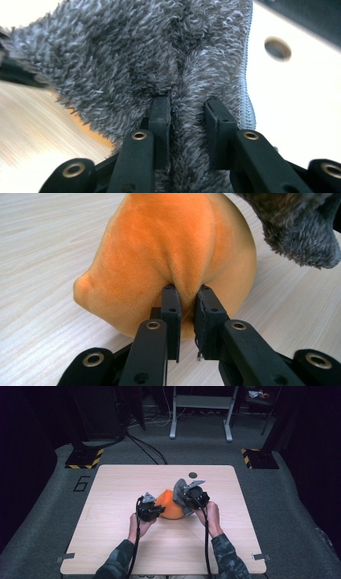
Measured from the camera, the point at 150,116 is 8.1 cm away.
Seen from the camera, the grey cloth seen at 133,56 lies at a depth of 9.0 cm.
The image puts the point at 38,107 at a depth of 21.2 cm.
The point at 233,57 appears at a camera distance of 10.4 cm.
